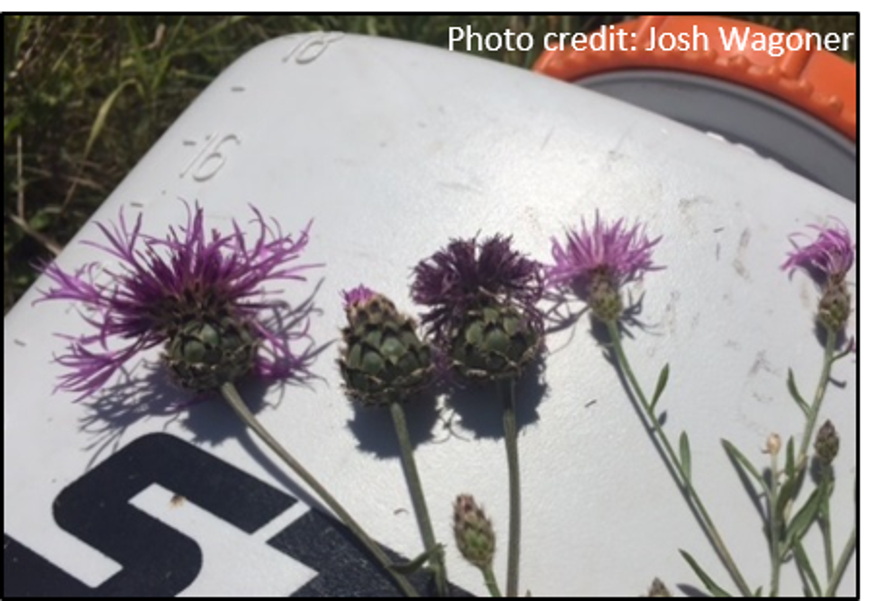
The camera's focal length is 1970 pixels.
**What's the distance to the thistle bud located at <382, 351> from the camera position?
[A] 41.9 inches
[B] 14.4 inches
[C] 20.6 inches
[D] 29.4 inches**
B

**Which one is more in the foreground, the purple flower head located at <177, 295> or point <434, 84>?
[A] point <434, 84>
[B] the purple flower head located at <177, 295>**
B

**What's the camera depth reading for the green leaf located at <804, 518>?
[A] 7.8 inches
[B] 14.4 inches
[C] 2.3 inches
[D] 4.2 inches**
B

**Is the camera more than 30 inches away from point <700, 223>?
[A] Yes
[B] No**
B

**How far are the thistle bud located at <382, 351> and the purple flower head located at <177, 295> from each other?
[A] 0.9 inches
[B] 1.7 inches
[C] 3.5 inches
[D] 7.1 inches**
B

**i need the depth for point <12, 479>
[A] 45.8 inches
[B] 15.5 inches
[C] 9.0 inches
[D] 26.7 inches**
B

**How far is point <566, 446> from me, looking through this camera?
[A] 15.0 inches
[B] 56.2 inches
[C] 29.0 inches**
A

